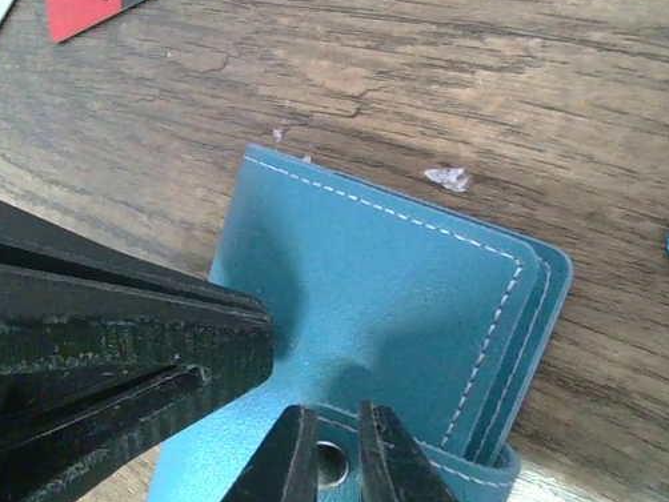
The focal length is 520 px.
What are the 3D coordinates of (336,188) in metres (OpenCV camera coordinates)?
(0.000, -0.013, 0.111)

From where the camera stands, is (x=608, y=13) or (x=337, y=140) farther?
(x=337, y=140)

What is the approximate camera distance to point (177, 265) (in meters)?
0.155

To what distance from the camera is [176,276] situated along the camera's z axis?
106 millimetres

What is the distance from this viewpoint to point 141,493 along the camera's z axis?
0.165 m

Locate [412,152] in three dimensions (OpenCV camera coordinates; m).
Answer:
(0.018, -0.023, 0.121)

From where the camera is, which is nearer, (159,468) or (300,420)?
(300,420)

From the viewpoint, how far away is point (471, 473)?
92mm

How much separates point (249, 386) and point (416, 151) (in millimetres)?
64

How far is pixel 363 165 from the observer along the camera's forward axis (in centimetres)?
12.7

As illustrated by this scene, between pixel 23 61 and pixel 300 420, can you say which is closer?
pixel 300 420

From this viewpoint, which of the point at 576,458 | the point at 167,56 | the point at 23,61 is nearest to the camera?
the point at 576,458

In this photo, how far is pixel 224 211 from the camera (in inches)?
5.77

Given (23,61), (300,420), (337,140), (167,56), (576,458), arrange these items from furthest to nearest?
1. (23,61)
2. (167,56)
3. (337,140)
4. (576,458)
5. (300,420)

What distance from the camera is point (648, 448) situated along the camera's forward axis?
10.0 centimetres

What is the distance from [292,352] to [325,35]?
0.258 ft

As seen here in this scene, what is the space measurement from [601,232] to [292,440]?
72 mm

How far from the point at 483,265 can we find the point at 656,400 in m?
0.044

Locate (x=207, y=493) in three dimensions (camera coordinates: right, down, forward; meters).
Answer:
(-0.031, 0.059, 0.125)

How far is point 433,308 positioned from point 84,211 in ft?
0.429

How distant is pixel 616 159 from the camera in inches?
4.00

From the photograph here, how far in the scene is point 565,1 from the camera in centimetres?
10.5

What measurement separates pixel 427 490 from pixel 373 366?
4.0 cm
